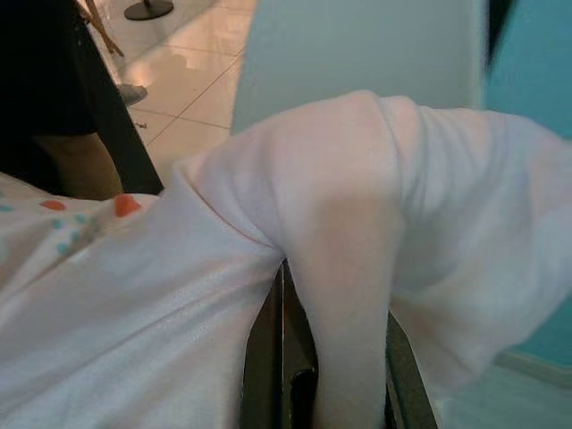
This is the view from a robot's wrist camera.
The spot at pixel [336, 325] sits 0.068 m from the camera.
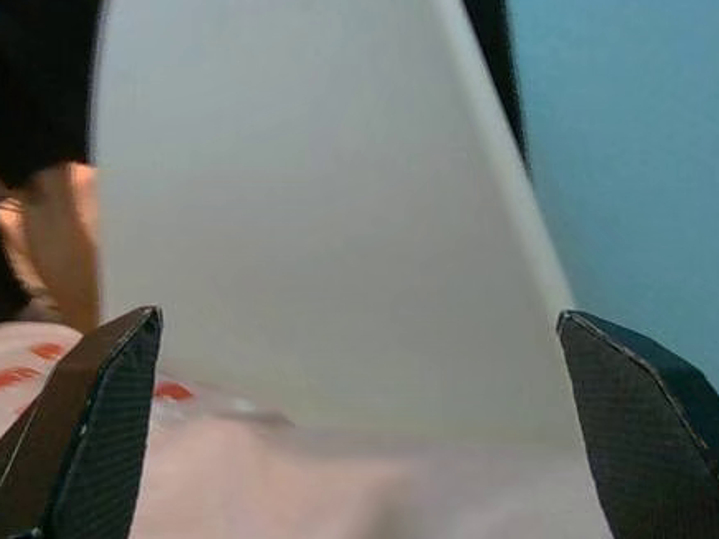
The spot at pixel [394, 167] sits 0.323 m from the camera.
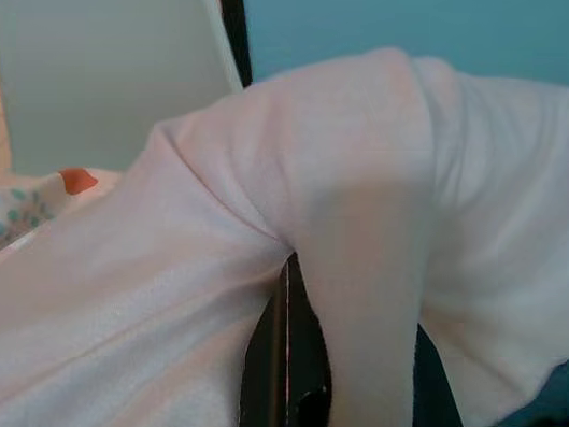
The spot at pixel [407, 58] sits 0.106 m from the camera.
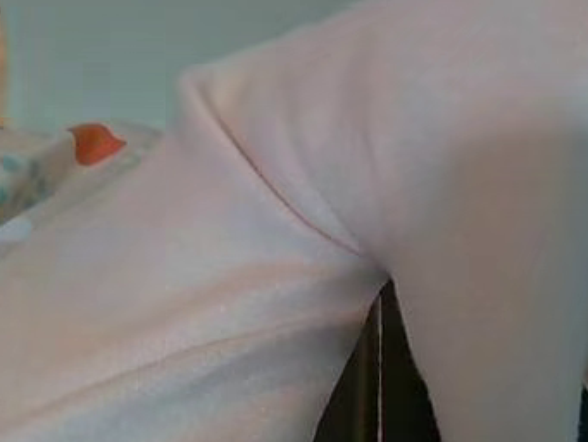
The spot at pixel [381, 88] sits 0.093 m from the camera.
